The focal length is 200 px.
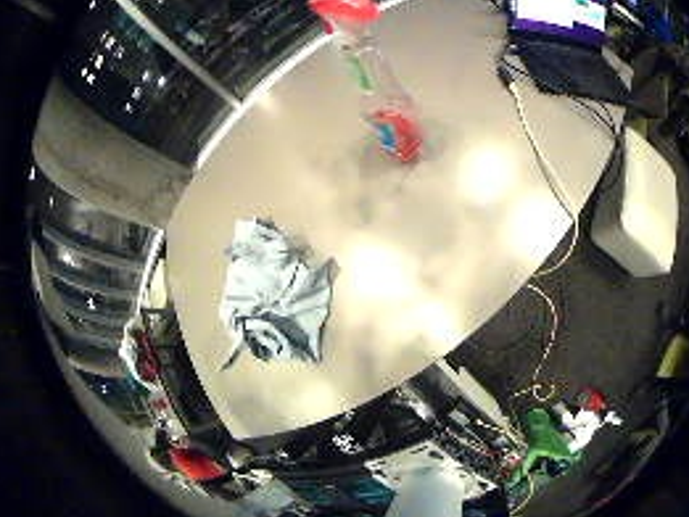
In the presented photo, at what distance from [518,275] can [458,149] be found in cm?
23.5

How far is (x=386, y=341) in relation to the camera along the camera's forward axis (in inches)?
12.00

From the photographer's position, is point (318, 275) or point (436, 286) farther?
point (318, 275)

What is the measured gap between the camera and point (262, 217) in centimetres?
46.6

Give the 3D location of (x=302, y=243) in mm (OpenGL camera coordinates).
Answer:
(-85, 27, -400)

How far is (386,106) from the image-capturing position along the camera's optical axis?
0.620 feet

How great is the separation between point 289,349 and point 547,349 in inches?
42.68

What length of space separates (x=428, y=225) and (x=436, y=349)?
191mm

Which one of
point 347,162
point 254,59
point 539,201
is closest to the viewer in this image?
point 539,201

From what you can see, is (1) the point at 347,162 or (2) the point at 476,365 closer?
(1) the point at 347,162

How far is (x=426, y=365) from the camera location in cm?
27.2

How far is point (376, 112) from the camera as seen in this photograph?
0.203 meters

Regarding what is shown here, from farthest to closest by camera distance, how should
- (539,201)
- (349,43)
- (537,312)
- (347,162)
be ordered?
(537,312) → (347,162) → (539,201) → (349,43)

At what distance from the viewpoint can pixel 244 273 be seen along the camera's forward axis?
0.407 meters

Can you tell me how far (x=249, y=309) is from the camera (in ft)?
1.235

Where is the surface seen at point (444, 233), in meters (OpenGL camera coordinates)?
(0.151, 0.034, -0.275)

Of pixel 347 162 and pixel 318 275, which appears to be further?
pixel 347 162

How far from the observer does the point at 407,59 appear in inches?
12.98

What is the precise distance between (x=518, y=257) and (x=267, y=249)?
1.359 feet

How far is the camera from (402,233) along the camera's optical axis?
30.8 centimetres

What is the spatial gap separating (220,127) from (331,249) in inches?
83.98

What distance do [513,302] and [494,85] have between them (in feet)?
2.956

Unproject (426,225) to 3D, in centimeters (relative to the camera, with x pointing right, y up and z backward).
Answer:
(12.7, 4.9, -29.0)
